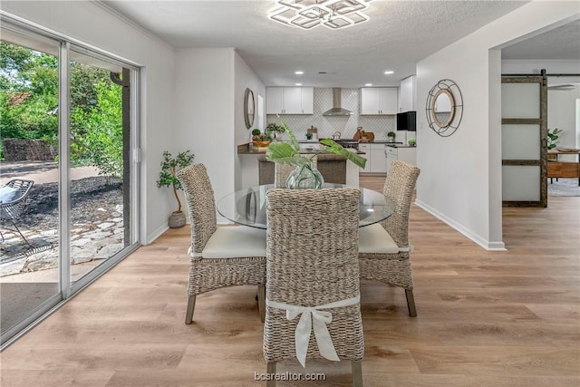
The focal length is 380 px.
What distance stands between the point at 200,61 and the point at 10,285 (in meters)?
3.51

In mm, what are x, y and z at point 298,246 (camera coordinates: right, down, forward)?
(36, 218, 1562)

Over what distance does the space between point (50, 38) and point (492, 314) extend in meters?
3.54

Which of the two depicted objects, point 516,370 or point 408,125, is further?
point 408,125

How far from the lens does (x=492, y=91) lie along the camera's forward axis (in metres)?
3.86

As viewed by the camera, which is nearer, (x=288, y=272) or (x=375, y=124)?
(x=288, y=272)

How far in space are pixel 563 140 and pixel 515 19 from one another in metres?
7.77

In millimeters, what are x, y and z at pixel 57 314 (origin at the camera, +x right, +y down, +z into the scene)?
(-1550, 810, 2508)

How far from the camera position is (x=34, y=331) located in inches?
90.1

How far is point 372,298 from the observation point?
2.76 m

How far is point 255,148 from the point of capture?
5.64 meters

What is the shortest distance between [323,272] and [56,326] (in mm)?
1831

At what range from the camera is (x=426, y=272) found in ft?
10.7

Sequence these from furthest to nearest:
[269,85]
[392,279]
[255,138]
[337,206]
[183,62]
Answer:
1. [269,85]
2. [255,138]
3. [183,62]
4. [392,279]
5. [337,206]

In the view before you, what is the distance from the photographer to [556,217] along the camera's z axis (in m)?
5.41

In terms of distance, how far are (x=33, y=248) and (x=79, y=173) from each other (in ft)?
2.39

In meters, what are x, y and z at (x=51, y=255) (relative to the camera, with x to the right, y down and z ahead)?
(-1.69, 0.44, 2.67)

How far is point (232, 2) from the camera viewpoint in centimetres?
315

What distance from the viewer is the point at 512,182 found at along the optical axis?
6.14m

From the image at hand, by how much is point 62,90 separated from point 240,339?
2.16 metres

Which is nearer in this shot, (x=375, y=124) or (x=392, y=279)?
(x=392, y=279)

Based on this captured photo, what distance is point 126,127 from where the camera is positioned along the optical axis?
3.91 metres

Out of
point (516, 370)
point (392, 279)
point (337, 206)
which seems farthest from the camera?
point (392, 279)
